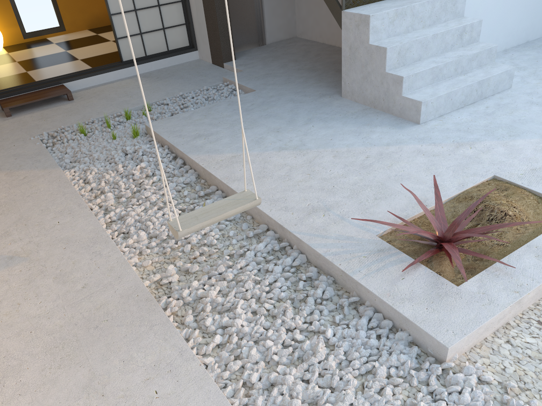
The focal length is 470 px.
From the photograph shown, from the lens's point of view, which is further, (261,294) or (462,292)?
(261,294)

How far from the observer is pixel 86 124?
4708 millimetres

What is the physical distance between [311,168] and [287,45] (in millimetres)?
3480

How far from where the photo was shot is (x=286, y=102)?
452 cm

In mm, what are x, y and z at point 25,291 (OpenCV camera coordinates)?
(-1331, 481, 2534)

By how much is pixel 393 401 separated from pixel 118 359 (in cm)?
119

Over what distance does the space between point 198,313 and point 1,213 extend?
1.85m

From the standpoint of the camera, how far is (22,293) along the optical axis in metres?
2.52

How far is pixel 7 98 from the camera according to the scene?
530 centimetres

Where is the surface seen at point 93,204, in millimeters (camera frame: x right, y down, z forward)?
(-1262, 15, 3383)

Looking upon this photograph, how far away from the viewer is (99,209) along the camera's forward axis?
3.32m

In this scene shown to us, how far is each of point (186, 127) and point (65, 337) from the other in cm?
239

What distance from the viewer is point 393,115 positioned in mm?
4017

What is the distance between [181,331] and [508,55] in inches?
184

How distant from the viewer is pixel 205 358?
2.06m

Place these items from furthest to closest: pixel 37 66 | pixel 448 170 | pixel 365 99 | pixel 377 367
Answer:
1. pixel 37 66
2. pixel 365 99
3. pixel 448 170
4. pixel 377 367

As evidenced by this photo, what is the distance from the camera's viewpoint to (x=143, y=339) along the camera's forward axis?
7.05 ft

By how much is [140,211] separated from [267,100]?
1946mm

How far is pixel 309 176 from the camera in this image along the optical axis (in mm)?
3235

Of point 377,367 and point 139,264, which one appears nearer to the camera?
point 377,367

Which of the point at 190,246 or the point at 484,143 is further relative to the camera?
the point at 484,143

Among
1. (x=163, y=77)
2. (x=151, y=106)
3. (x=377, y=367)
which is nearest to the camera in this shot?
(x=377, y=367)

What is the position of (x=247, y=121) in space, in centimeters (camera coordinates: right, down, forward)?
(-21, -71, 421)
